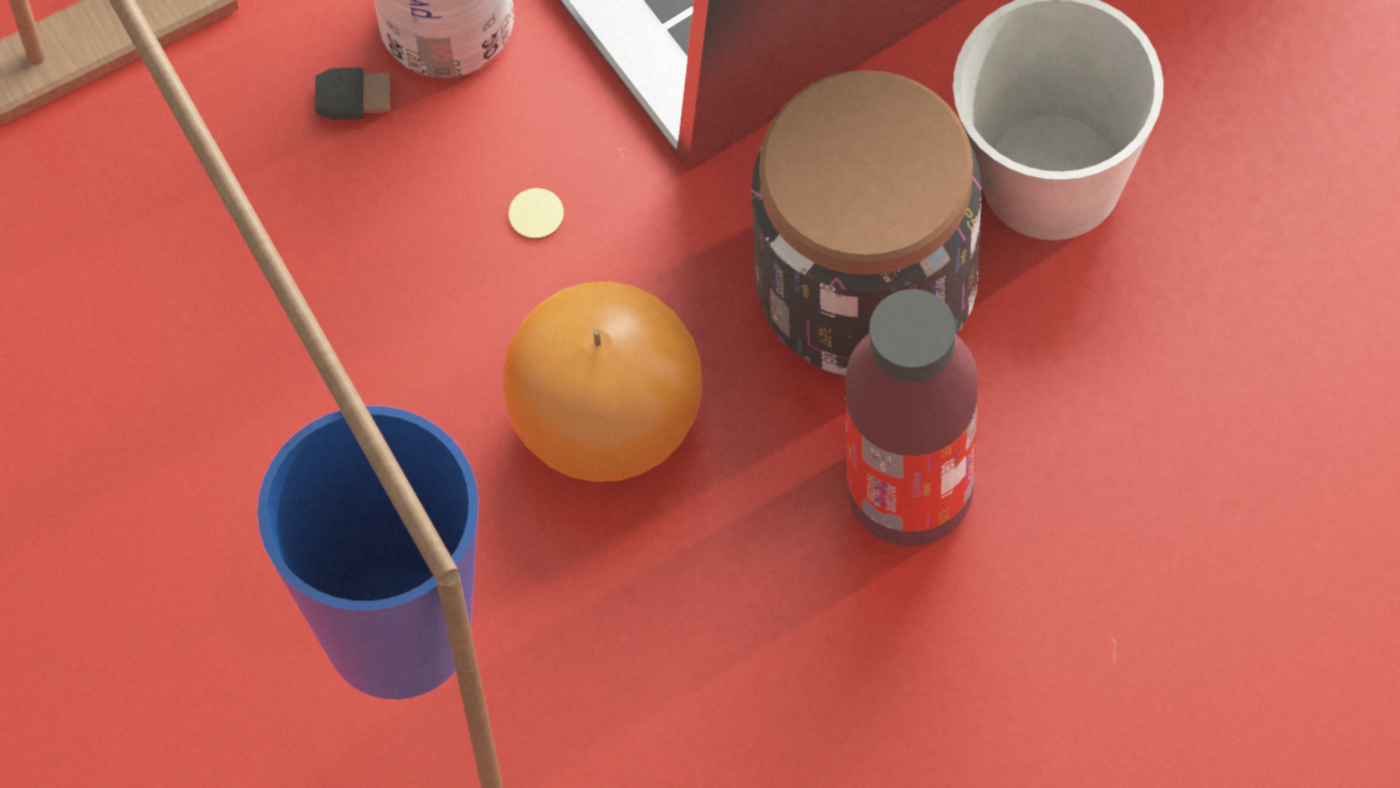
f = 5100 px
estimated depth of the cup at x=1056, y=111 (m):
1.97
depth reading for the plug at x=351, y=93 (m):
1.98
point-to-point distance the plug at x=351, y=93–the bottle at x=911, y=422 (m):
0.30
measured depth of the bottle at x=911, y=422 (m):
1.81
